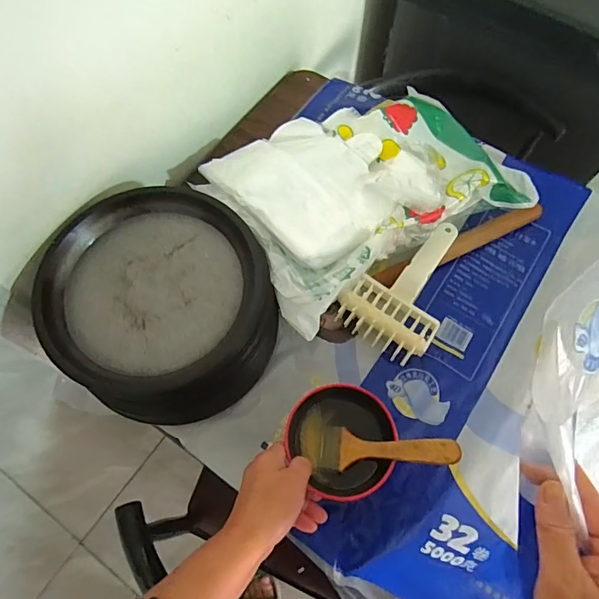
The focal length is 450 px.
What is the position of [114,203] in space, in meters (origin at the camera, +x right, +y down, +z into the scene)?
(-0.216, -0.112, 0.525)

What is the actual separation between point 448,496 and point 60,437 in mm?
1148

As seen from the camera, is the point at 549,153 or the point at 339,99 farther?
the point at 549,153

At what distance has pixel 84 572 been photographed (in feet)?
3.80

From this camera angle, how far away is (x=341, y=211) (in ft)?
1.78

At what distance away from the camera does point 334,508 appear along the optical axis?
50.6 centimetres

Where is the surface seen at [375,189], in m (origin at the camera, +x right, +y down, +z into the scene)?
(0.095, -0.136, 0.557)

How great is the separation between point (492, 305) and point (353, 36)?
2.157 feet

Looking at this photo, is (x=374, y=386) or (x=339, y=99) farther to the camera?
(x=339, y=99)

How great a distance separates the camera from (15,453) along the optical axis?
4.077ft

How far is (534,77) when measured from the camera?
786mm

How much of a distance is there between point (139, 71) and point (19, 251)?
0.24 m

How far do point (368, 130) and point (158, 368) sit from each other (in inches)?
16.94

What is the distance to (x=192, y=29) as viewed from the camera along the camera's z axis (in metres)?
0.53

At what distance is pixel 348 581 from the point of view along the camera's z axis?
46.3cm

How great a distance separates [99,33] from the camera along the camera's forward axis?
1.453 feet

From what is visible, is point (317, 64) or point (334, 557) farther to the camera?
point (317, 64)

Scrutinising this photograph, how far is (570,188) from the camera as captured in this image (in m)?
0.65

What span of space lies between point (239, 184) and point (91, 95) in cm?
18.6

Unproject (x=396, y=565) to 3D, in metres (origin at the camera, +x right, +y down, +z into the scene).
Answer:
(0.101, 0.277, 0.467)

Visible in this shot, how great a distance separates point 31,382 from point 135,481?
0.42m

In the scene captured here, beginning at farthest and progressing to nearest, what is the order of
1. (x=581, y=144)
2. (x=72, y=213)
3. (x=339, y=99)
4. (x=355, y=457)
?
1. (x=581, y=144)
2. (x=339, y=99)
3. (x=72, y=213)
4. (x=355, y=457)

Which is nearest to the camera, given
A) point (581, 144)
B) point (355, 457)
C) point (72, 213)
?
point (355, 457)
